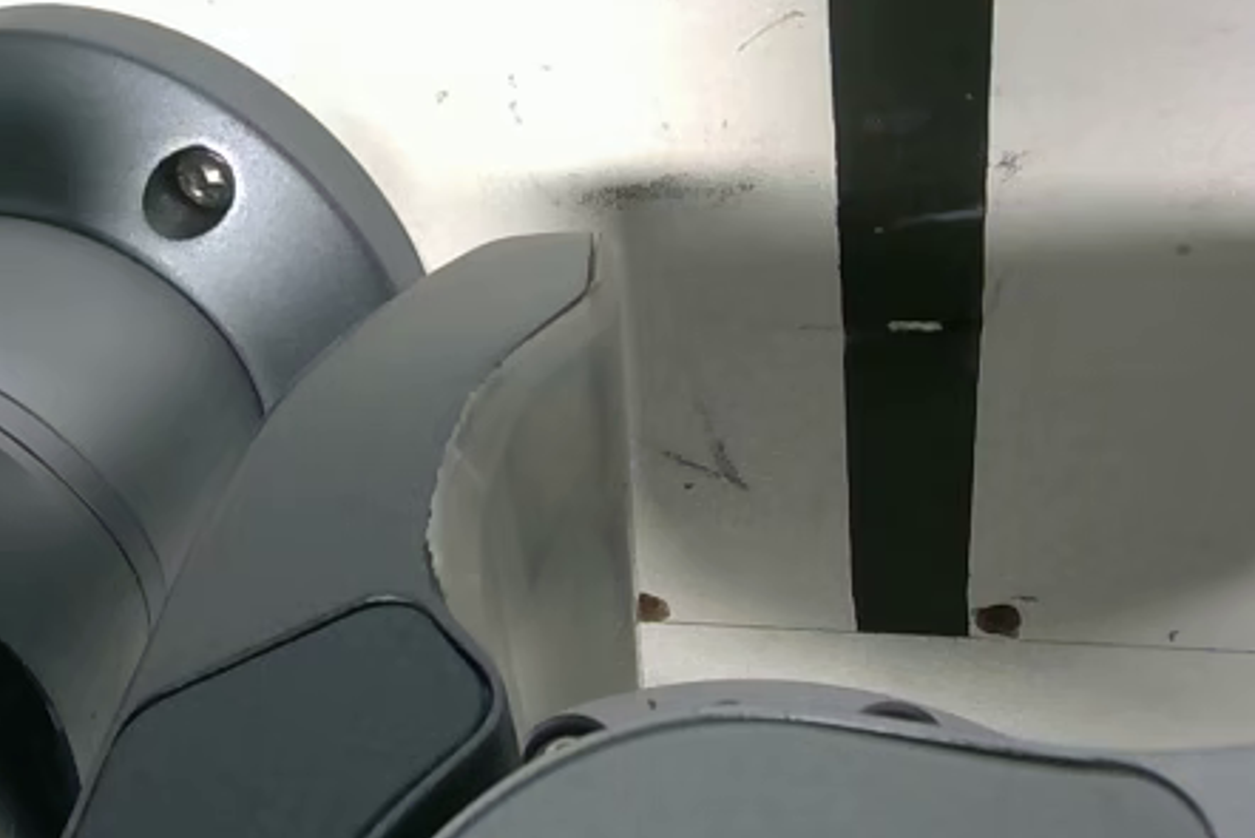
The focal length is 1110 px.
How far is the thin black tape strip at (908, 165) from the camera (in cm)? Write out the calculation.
True size ≈ 2.0 cm
Endpoints: (836, 163), (986, 168)
Apparent size = sqrt((986 - 836)^2 + (168 - 163)^2) = 150 px
Distance = focal length * true size / apparent size = 1110 * 2.0 / 150 = 14.8 cm
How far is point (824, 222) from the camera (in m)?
0.158
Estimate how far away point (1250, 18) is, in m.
0.132
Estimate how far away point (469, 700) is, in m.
0.067
